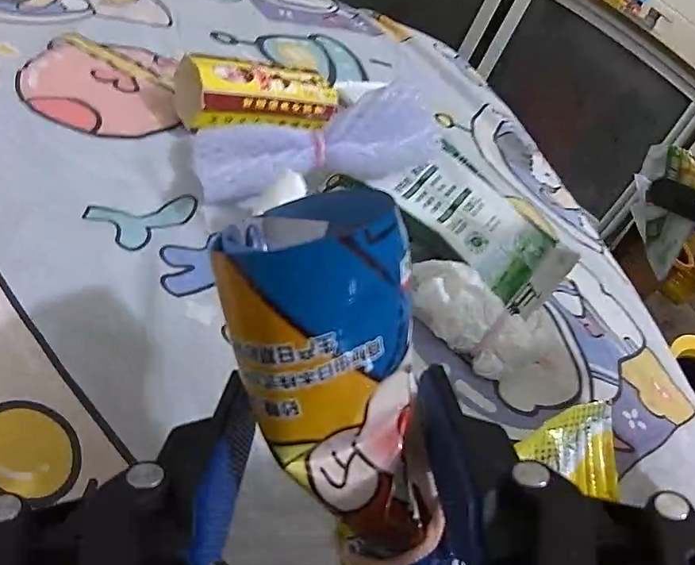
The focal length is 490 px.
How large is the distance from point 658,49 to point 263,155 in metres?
1.260

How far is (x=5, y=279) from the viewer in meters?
0.197

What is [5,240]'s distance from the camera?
209 mm

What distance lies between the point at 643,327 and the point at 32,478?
1.520 ft

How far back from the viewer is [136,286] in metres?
0.228

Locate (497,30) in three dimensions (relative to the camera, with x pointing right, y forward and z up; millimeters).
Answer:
(429, 1198, 705)

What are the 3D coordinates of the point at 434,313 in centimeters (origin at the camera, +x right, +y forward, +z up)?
(4.9, 27.3, -1.8)

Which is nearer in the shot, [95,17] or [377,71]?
[95,17]

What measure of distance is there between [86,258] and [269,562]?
17.0 cm

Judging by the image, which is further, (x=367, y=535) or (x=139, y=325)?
(x=139, y=325)

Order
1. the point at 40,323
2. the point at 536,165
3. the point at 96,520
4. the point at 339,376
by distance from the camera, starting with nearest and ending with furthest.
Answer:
the point at 96,520 → the point at 339,376 → the point at 40,323 → the point at 536,165

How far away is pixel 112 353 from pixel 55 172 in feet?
0.429

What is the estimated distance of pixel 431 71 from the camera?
23.07 inches

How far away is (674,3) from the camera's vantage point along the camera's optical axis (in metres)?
1.263

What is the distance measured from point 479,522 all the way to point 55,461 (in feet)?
0.552

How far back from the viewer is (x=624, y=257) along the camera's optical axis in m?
1.392

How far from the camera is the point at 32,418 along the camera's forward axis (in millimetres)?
166

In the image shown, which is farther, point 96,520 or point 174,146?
point 174,146

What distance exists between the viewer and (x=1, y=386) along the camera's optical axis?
0.548ft

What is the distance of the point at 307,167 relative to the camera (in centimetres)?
29.2

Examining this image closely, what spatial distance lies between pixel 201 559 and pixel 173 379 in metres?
0.146

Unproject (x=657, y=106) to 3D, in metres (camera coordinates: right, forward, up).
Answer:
(0.870, 1.098, 0.480)

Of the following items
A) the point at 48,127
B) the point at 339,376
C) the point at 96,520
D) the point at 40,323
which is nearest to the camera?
the point at 96,520
